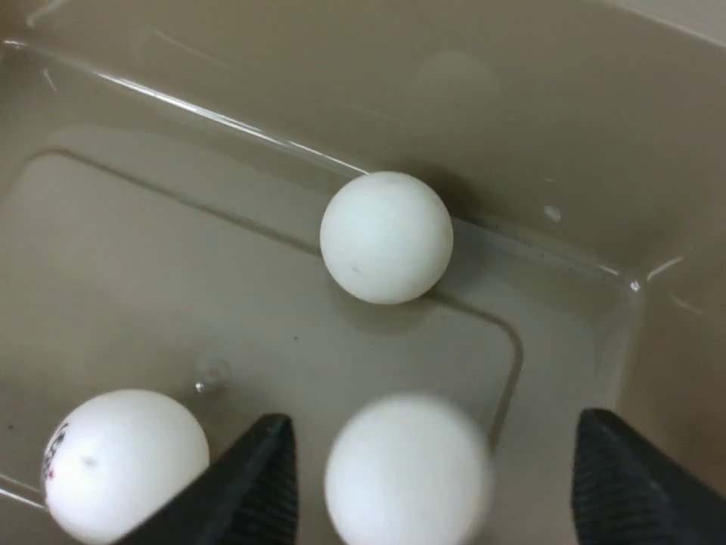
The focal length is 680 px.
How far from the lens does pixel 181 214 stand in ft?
0.78

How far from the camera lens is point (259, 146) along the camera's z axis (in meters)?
0.24

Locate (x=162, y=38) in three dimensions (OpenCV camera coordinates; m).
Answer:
(-0.067, -0.078, 0.238)

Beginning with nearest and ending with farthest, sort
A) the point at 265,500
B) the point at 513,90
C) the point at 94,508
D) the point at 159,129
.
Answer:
the point at 265,500 < the point at 94,508 < the point at 513,90 < the point at 159,129

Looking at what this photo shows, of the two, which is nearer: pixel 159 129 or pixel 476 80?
pixel 476 80

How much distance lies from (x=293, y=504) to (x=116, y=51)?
19.5 cm

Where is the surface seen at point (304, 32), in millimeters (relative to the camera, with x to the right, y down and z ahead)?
(-17, -71, 208)

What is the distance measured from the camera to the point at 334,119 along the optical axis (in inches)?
9.34

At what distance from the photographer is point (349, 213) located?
0.659ft

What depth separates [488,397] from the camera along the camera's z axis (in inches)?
8.60

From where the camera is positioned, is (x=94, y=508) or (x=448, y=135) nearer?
(x=94, y=508)

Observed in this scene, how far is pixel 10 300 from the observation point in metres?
0.23

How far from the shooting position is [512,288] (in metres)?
0.23

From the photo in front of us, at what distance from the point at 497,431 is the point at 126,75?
0.18 metres

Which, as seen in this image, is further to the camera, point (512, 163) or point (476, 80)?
point (512, 163)

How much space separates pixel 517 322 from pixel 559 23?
0.10 meters

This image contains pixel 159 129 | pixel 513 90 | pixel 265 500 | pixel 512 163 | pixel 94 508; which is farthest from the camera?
pixel 159 129

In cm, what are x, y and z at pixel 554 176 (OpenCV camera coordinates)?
(6.1, -3.1, 21.6)

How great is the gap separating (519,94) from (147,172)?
128 millimetres

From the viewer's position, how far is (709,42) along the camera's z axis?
154 mm

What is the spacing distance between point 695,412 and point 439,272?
0.08 m

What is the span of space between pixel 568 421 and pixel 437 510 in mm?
69

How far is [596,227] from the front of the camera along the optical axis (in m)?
0.23
